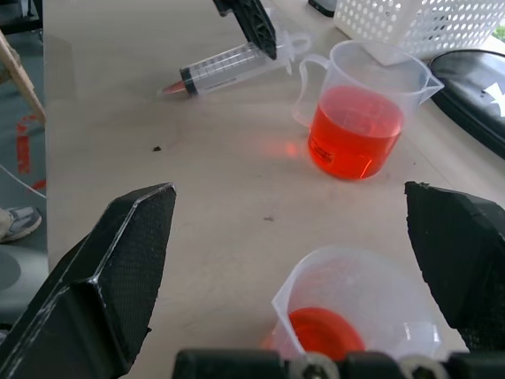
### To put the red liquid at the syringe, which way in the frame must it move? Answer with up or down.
up

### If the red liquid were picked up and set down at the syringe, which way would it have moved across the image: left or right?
left

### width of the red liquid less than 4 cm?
no

